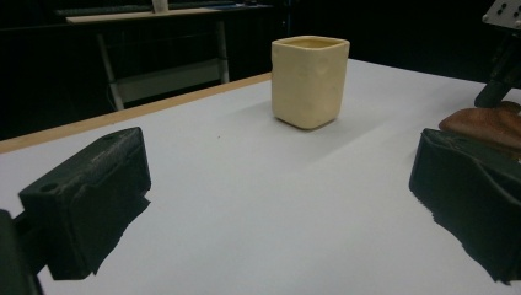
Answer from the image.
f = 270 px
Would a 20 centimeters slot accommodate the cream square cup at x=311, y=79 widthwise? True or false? True
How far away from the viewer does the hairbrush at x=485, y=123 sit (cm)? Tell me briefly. Roughly 30 centimeters.
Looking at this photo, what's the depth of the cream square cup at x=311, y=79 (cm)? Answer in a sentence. It's 32 centimeters away.
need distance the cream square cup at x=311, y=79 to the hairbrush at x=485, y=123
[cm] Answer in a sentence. They're about 20 centimeters apart.
